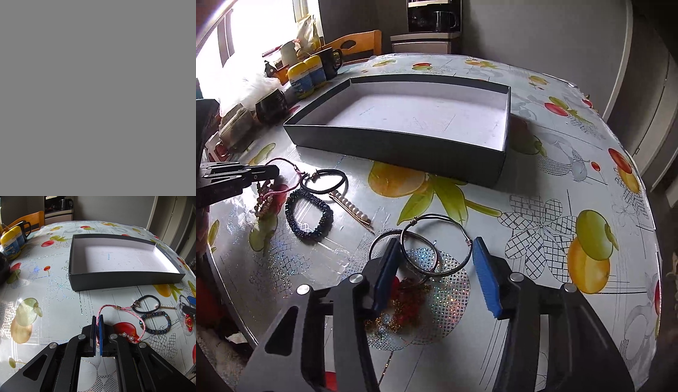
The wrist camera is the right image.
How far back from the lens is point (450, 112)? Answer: Close to 9 in.
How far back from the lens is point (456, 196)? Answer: Close to 6 in.
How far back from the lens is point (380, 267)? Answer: Close to 3 in.
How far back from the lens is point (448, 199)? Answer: Close to 6 in.
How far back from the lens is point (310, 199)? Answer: Close to 6 in.
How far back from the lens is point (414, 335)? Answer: Close to 4 in.
